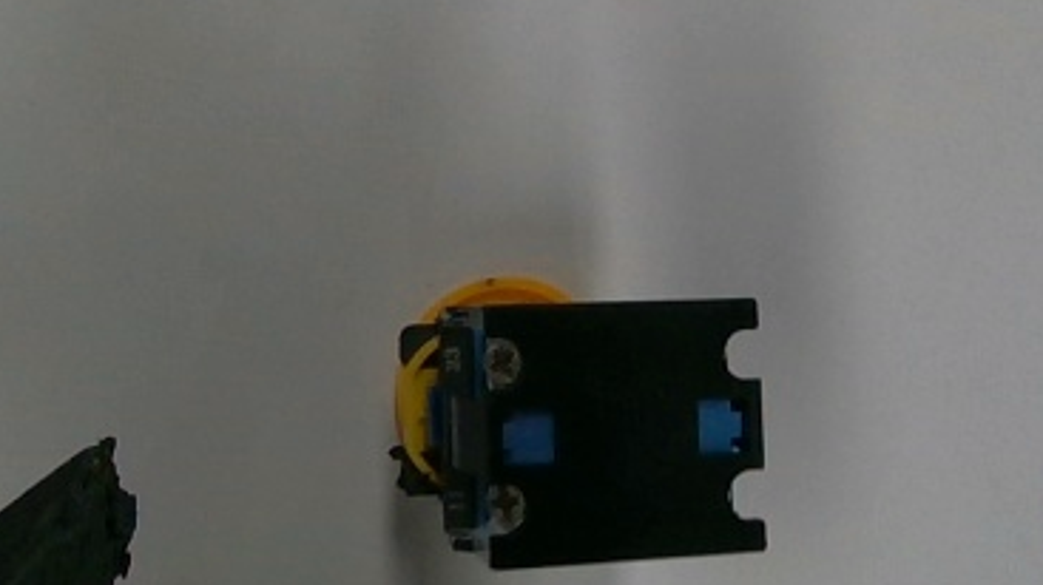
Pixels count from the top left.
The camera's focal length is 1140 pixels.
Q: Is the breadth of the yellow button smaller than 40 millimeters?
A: Yes.
